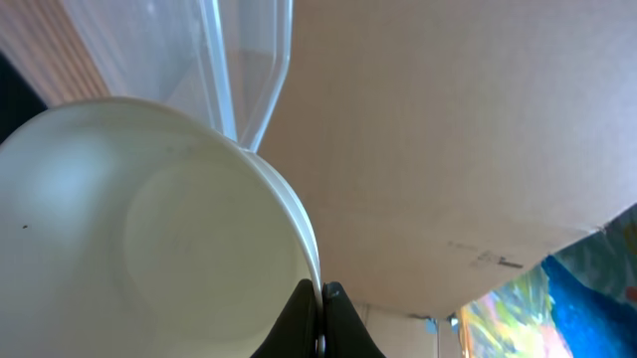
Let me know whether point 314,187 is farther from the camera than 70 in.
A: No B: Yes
A: No
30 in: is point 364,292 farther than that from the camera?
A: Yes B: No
A: Yes
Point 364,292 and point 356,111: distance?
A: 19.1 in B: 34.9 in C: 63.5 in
B: 34.9 in
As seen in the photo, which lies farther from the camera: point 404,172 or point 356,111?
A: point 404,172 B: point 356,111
A: point 404,172
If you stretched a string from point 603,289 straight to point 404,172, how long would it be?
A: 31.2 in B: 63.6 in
B: 63.6 in
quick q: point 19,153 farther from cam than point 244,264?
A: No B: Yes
A: No
